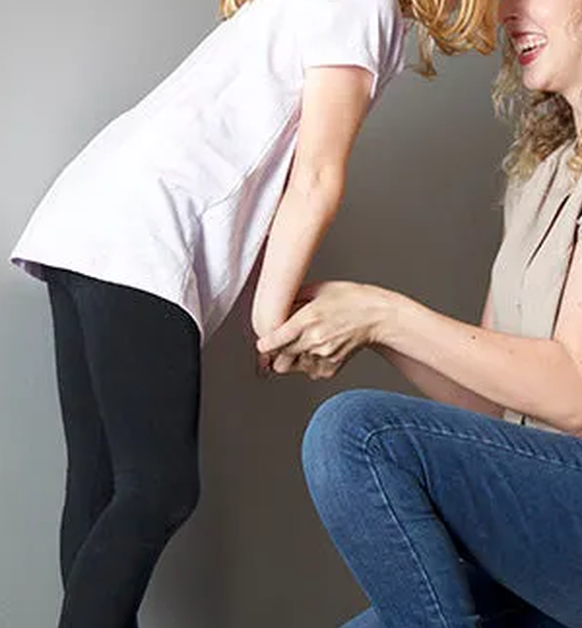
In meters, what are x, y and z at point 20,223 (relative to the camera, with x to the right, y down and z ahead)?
(-0.35, -0.12, 2.34)

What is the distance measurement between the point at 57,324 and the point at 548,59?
0.70 metres

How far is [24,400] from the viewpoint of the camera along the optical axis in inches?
92.6

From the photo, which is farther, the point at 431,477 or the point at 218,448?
the point at 218,448

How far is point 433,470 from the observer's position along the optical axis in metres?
1.96

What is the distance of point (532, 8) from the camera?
7.41 ft

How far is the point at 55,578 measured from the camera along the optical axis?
2375 mm

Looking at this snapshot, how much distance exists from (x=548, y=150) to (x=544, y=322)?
0.33 meters

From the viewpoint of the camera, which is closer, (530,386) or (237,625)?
(530,386)

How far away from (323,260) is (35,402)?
1.62ft

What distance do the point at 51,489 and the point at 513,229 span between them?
0.69m

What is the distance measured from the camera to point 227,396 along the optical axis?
2.53m

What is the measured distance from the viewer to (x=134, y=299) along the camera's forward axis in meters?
2.04

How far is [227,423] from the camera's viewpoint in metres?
2.53

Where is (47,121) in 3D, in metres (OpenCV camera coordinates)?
(-0.31, -0.25, 2.36)

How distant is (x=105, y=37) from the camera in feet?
7.89

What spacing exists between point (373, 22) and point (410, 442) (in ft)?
1.59

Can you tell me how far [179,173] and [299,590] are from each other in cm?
80

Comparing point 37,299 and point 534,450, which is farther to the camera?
point 37,299

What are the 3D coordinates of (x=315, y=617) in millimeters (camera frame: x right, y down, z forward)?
(35, 443, 2618)

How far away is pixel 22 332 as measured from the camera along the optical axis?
234 centimetres
